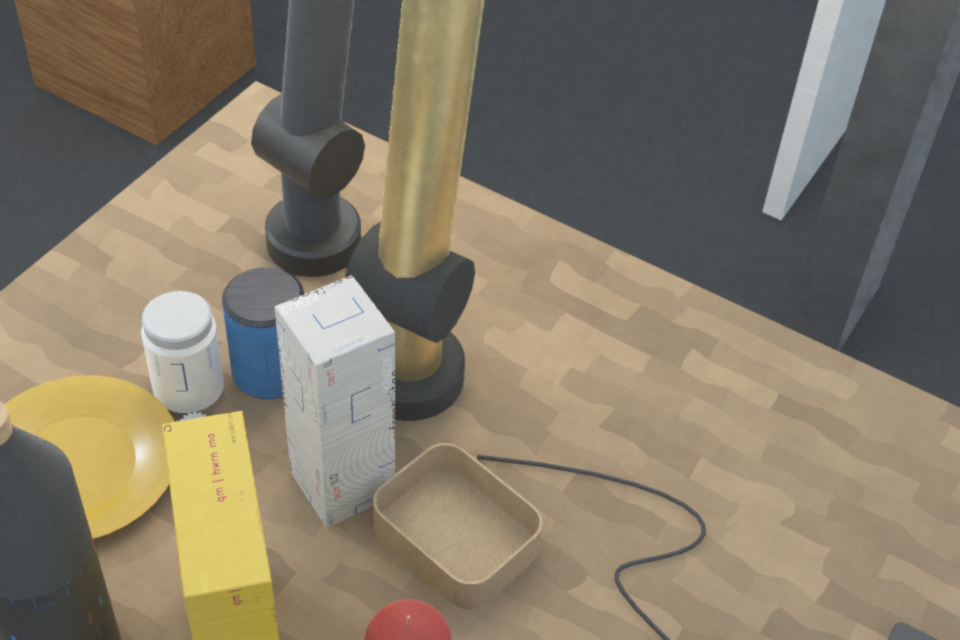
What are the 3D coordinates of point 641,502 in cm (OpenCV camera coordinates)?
(14.6, 16.5, 127.7)

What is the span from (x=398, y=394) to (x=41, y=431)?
328 millimetres

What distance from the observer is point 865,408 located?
1361mm

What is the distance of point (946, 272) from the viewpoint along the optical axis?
2.490m

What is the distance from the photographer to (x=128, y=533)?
4.037ft

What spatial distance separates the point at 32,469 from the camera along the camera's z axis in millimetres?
950

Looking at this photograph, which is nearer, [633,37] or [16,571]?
[16,571]

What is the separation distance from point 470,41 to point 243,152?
548 mm

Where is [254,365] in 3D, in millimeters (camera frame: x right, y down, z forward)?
(-206, 42, 1296)

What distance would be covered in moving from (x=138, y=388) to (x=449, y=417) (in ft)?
0.955

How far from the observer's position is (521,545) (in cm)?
123.7

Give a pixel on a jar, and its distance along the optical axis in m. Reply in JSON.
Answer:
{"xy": [182, 351], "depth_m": 1.255}

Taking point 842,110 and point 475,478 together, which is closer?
point 475,478

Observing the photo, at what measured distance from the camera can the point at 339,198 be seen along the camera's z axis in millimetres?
1421

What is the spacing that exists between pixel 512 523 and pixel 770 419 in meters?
0.279

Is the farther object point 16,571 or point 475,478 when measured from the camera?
point 475,478

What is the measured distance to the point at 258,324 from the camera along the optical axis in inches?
49.41

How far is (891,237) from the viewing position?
228.6 centimetres

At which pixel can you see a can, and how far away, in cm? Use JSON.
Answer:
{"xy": [256, 328], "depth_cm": 125.6}
